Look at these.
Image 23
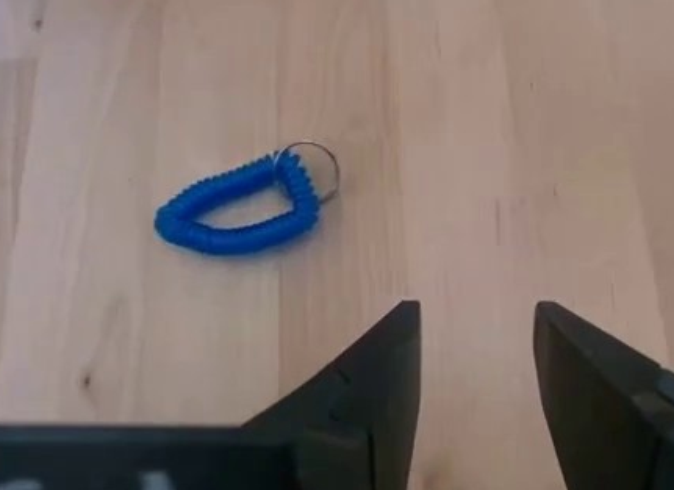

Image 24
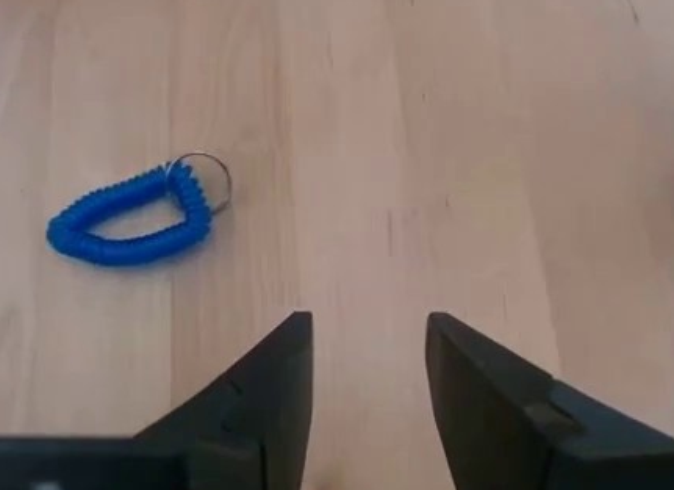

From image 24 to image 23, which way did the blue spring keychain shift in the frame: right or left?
right
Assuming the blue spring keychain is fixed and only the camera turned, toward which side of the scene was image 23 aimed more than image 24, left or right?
left
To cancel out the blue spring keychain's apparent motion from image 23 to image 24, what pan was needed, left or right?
left
